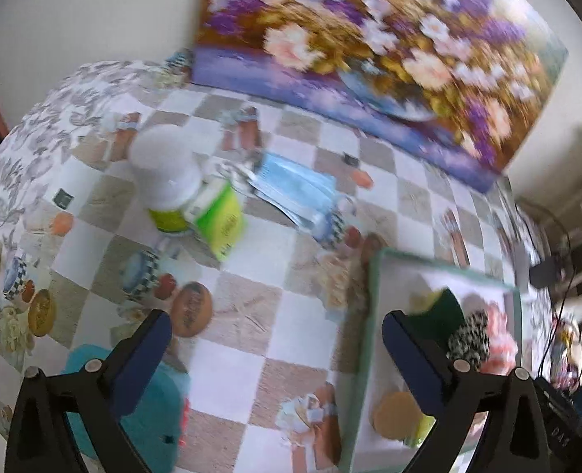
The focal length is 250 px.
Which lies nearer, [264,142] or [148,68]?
[264,142]

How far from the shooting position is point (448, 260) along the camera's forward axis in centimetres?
30.0

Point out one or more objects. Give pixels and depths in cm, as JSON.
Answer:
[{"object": "tray", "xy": [361, 349], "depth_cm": 22.7}, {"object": "teal box", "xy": [153, 410], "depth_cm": 10.0}, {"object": "green box", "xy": [219, 213], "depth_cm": 19.7}, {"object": "white bottle", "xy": [166, 172], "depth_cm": 15.5}, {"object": "blue face mask", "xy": [297, 197], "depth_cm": 26.4}]

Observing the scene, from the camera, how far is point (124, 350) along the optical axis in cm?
6.8

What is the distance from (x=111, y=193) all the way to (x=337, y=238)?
0.27 meters

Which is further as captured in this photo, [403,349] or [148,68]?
[148,68]

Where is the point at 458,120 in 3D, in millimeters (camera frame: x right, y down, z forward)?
(282, -192, 318)

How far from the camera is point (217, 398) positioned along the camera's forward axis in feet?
0.59

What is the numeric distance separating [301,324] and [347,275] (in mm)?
73

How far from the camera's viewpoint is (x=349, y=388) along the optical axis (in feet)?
0.68

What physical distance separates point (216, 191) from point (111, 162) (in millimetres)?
187

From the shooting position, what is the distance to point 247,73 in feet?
1.10

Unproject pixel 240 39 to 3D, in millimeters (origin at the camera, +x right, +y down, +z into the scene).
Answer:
(-71, -300, 291)

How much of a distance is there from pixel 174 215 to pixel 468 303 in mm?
368

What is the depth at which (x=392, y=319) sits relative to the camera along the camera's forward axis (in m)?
0.10

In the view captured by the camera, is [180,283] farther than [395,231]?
No

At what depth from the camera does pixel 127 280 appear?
20.5 cm

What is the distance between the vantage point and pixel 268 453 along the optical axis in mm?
164
